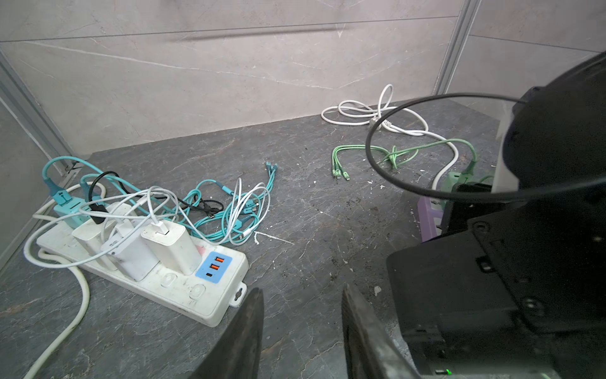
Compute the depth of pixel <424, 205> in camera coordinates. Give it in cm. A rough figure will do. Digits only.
34
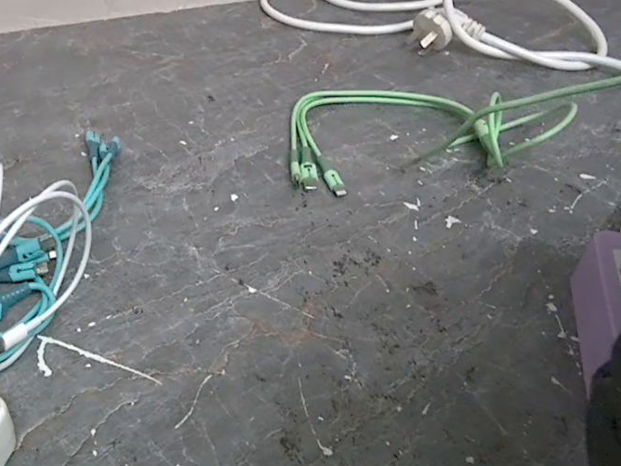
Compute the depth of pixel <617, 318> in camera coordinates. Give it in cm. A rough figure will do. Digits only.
33
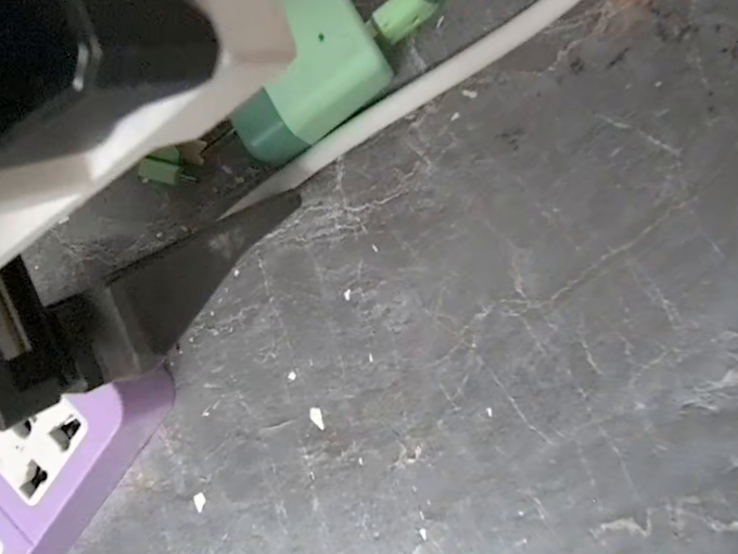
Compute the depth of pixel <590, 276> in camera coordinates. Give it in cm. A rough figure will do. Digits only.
21
